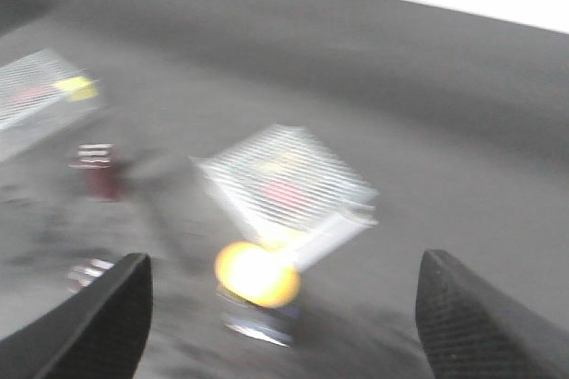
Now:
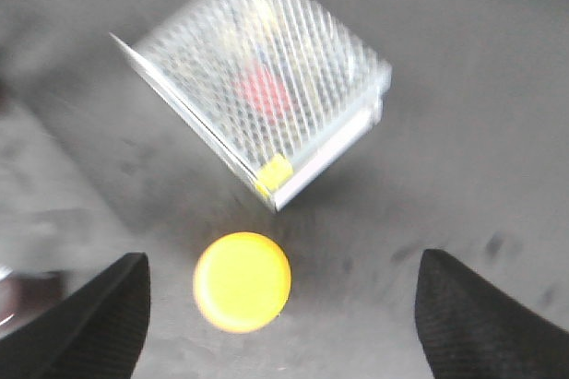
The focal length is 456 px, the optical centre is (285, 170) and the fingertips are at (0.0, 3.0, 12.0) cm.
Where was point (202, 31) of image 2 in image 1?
[247, 158]
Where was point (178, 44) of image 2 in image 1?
[231, 164]
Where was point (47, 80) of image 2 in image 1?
[154, 183]
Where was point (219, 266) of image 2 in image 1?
[240, 264]
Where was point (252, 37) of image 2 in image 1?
[280, 164]
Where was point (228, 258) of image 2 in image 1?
[248, 260]
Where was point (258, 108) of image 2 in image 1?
[280, 202]
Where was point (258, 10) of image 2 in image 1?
[286, 150]
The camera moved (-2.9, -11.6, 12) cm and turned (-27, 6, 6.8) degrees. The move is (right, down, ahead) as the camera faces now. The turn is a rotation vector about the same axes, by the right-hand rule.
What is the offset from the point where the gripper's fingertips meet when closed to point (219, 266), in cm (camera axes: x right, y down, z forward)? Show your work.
Same point in image 1: (240, 264)
Lens distortion: small
With the camera's turn undone = (240, 264) rotated by (27, -6, -6.8) degrees = (188, 53)
Shift in y = 53 - 266 = -213 px
Pixels from centre = 53 - 170 = -117 px
Depth = (focal length * move down - pixels from centre * move ahead) / shift = (456 * (-11.6) - (-117) * 12) / (-213) = (-5289.6 - (-1404)) / (-213) = -3885.6 / (-213) = 18.2 cm
Right of the camera = (x - centre x) * depth / focal length = (219 - 285) * 18.2 / 456 = -2.6 cm
Down from the camera = (y - centre y) * depth / focal length = (266 - 170) * 18.2 / 456 = 3.8 cm
Offset = (right, down, depth) - fingertips = (-2.6, 3.8, 18.2) - (0.0, 3.0, 12.0) = (-2.6, 0.8, 6.2) cm
Is that point where the fingertips would close? no
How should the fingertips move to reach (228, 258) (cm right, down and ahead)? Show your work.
Same point in image 1: (248, 260)
Lens distortion: small
With the camera's turn undone = (248, 260) rotated by (27, -6, -6.8) degrees = (196, 48)
Shift in y = 48 - 258 = -210 px
Pixels from centre = 48 - 170 = -122 px
Depth = (focal length * move down - pixels from centre * move ahead) / shift = (456 * (-11.6) - (-122) * 12) / (-210) = (-5289.6 - (-1464)) / (-210) = -3825.6 / (-210) = 18.2 cm
Right of the camera = (x - centre x) * depth / focal length = (228 - 285) * 18.2 / 456 = -2.3 cm
Down from the camera = (y - centre y) * depth / focal length = (258 - 170) * 18.2 / 456 = 3.5 cm
Offset = (right, down, depth) - fingertips = (-2.3, 3.5, 18.2) - (0.0, 3.0, 12.0) = (-2.3, 0.5, 6.2) cm
Is that point where the fingertips would close? no
